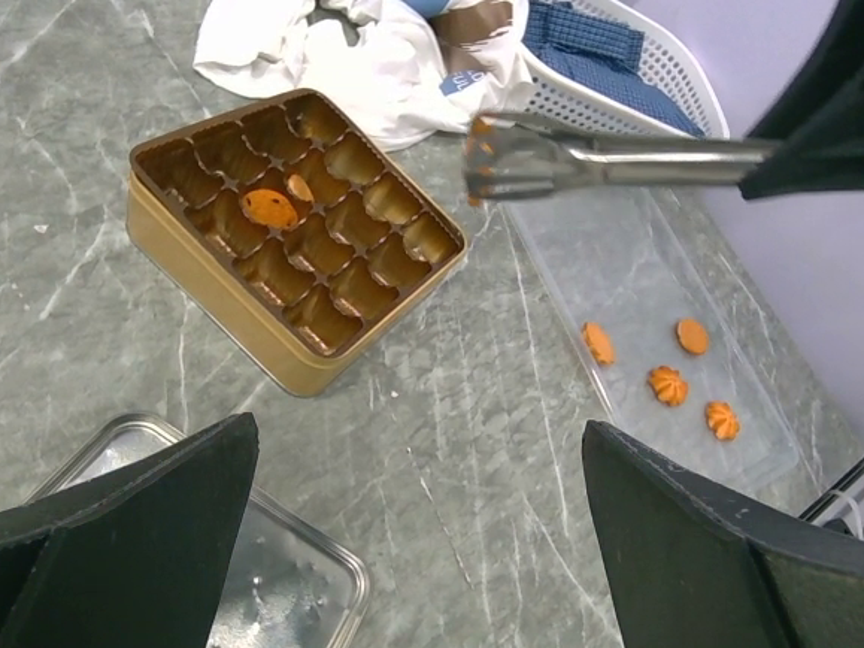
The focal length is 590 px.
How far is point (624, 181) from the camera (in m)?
0.35
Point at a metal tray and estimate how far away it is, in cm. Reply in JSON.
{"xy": [296, 596], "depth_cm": 34.5}
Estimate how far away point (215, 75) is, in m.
0.49
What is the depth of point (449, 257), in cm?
45.4
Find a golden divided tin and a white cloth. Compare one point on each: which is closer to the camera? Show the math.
Golden divided tin: at (309, 282), depth ≈ 38.8 cm
White cloth: at (258, 48), depth ≈ 49.9 cm
Depths: 38.8 < 49.9
Answer: golden divided tin
